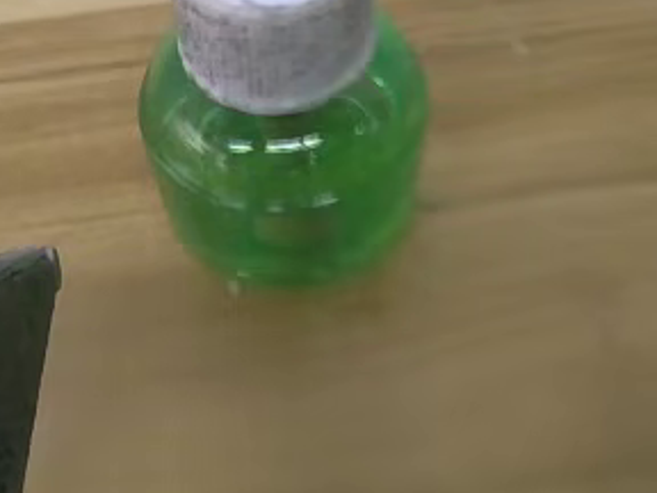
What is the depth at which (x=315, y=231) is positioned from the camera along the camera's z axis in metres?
0.14

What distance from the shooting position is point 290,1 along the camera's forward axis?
0.10 m

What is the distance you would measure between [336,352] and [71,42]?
92 mm

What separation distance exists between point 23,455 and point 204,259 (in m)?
0.06

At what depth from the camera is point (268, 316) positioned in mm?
140

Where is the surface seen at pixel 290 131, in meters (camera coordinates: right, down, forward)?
(-0.006, -0.016, 0.126)

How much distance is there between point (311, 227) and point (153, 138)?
2.8 centimetres

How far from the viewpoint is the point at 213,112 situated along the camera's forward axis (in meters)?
0.13

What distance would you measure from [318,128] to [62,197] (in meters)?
0.06

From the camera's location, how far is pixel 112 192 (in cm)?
15.8

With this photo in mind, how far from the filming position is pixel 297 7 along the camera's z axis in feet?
0.34

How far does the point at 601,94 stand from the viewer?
0.17 m

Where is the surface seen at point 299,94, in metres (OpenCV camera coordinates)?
(-0.004, -0.021, 0.121)

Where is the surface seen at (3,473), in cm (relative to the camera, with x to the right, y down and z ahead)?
(-3.0, 2.1, 8.1)

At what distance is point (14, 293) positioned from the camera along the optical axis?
8.5 centimetres

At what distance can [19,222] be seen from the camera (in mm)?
156
